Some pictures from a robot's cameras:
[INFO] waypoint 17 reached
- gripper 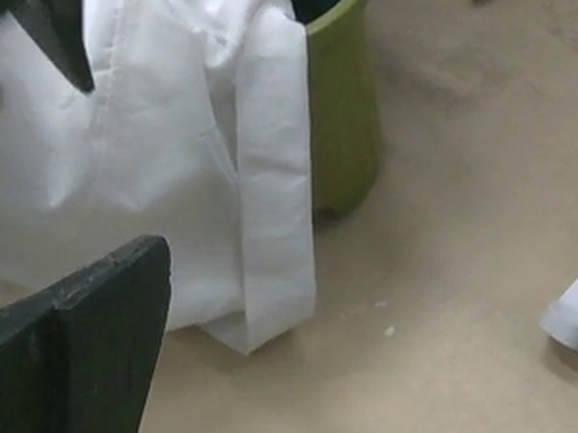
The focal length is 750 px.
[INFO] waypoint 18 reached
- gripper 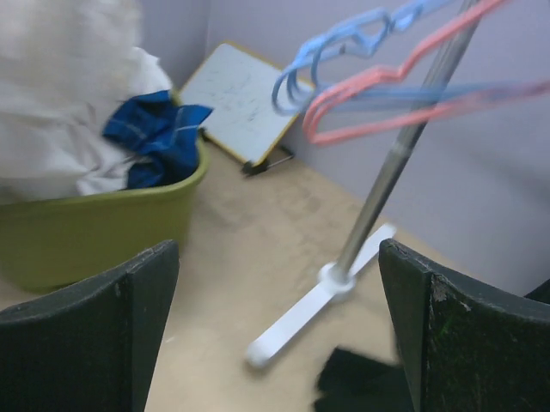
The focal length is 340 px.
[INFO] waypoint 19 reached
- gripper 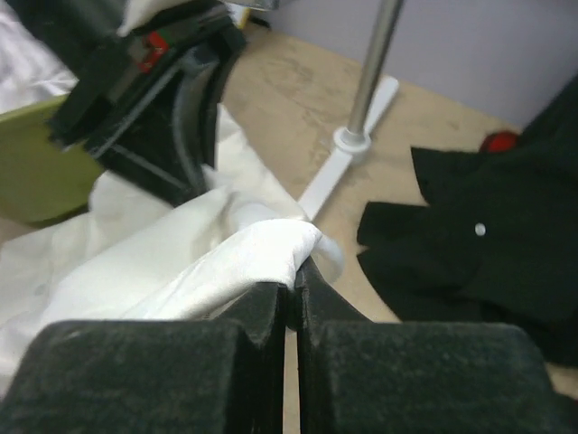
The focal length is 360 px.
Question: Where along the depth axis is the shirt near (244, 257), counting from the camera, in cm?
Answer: 12.8 centimetres.

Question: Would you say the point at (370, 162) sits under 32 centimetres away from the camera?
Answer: No.

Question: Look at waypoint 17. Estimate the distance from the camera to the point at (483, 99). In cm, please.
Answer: 59.0 centimetres.

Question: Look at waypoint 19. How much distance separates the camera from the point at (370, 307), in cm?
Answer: 40.3 centimetres.

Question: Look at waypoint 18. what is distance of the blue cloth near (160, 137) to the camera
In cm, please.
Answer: 47.1 centimetres.

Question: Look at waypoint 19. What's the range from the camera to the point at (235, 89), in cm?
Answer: 59.7 centimetres.

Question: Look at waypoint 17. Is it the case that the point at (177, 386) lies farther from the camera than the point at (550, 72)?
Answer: No.

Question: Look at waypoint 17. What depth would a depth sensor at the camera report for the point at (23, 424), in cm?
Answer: 9.9 centimetres.

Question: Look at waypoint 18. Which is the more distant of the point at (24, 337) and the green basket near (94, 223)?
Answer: The green basket near (94, 223).

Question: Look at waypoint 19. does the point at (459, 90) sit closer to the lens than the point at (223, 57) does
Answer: No.

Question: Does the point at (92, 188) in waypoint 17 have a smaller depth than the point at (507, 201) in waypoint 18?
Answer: Yes.

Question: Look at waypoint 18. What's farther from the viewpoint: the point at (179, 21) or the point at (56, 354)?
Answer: The point at (179, 21).

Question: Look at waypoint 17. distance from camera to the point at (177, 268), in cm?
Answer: 41.9 centimetres.

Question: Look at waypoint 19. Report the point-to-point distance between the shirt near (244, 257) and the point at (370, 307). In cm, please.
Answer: 30.5 centimetres.

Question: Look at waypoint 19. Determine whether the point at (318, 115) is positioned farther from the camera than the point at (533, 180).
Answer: Yes.

